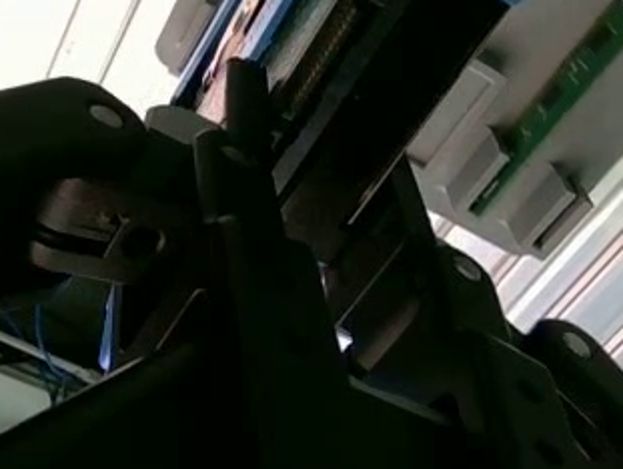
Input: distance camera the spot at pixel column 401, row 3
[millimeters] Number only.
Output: 128
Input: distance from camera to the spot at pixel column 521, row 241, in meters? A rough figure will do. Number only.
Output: 0.37
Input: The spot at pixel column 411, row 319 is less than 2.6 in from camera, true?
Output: No
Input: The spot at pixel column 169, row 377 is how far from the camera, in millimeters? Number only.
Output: 83
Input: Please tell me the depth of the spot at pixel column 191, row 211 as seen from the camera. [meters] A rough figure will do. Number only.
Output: 0.11
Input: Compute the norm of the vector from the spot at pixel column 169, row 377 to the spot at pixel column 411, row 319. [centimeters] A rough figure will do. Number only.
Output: 5
